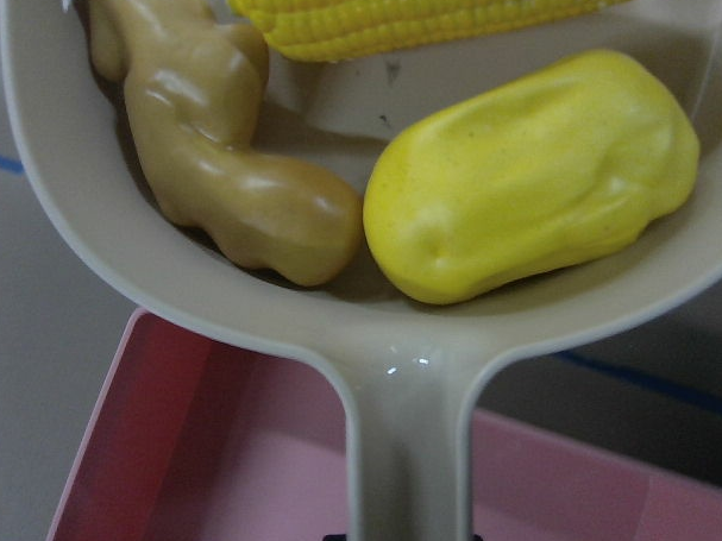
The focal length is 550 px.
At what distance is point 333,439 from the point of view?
0.36 meters

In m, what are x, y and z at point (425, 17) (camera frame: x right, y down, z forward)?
(0.019, -0.075, 0.163)

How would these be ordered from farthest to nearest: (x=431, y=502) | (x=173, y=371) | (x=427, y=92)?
(x=173, y=371) → (x=427, y=92) → (x=431, y=502)

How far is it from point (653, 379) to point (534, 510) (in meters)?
0.11

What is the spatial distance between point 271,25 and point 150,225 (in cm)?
7.2

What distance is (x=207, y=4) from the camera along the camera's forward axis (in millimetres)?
174

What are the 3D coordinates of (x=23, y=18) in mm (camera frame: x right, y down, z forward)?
(-99, -74, 162)

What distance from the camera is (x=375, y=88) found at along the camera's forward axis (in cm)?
19.0

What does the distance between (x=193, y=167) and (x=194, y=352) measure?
22.3 cm

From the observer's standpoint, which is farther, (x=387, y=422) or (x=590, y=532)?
(x=590, y=532)

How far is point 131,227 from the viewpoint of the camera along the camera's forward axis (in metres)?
0.16

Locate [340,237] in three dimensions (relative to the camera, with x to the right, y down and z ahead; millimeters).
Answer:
(-6, -10, 160)

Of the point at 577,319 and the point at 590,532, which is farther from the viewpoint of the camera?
the point at 590,532

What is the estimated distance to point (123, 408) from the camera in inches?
11.93

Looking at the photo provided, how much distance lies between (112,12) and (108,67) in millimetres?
16

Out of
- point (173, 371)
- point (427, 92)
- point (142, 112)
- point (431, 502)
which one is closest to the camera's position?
point (431, 502)

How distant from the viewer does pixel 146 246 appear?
0.16 meters

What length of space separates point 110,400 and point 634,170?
0.27 m

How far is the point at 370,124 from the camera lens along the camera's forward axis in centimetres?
19.1

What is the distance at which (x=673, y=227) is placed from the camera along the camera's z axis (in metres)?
0.15

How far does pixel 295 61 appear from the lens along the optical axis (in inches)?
7.53

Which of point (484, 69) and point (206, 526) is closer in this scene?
point (484, 69)

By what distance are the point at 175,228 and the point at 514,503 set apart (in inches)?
11.17
